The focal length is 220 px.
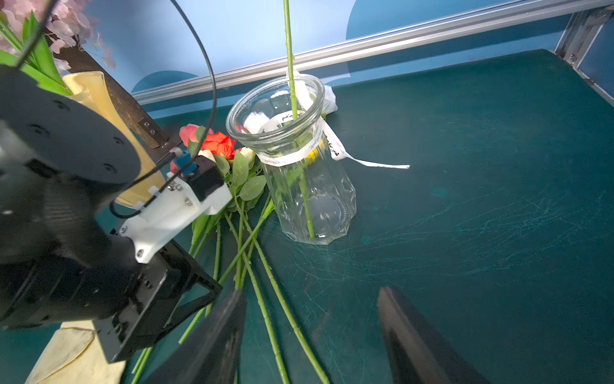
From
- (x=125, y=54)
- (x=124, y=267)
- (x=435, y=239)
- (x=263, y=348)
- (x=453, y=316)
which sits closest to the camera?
(x=124, y=267)

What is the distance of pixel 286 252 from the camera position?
306 millimetres

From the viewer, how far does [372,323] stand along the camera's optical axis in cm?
22.9

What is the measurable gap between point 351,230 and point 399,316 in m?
0.23

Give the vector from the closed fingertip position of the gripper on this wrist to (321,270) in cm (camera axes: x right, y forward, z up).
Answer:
(1.9, 18.2, -5.5)

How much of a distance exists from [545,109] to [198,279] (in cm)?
54.0

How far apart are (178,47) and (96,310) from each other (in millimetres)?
623

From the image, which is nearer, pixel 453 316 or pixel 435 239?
pixel 453 316

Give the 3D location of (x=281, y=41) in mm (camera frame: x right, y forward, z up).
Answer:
(-59, 508, 310)

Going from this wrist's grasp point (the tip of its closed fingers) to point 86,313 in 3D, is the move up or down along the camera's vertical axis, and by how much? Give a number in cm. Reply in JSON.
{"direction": "down", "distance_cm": 3.1}

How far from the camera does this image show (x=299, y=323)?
24.7 centimetres

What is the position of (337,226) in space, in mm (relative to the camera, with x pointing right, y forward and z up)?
(39, 270, -51)

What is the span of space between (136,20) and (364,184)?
67.6cm

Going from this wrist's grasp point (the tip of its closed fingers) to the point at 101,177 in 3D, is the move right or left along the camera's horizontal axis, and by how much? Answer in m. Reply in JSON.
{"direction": "left", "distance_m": 0.100}

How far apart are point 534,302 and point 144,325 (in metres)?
0.34

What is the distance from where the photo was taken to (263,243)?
1.069 ft

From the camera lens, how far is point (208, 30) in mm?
519

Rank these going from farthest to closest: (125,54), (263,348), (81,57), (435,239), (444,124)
(125,54) → (81,57) → (444,124) → (435,239) → (263,348)

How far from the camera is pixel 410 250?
264mm

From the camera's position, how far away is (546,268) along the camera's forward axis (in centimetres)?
21.9

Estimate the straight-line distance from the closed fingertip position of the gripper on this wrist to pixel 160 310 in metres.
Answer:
0.14

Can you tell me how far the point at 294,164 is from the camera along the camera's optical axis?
20.3 cm

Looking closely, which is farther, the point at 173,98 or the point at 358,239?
the point at 173,98

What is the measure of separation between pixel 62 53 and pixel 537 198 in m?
0.79

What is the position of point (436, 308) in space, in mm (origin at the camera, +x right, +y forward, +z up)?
(135, 222, -121)

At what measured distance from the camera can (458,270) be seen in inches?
9.37
